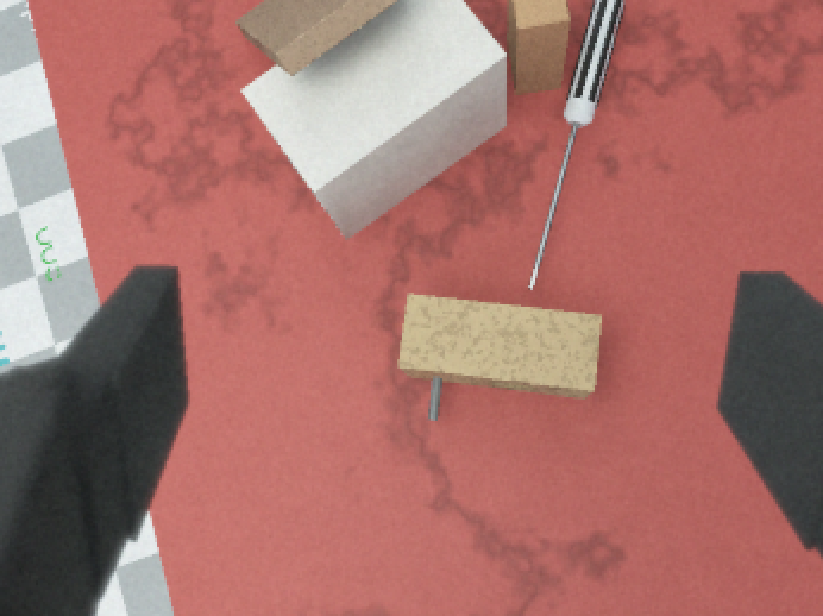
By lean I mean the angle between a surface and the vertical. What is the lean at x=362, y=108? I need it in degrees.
90°
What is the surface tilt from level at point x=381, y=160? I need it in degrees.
89°
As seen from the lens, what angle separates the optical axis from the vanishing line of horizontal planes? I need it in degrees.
79°
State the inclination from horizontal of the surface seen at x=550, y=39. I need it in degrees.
90°
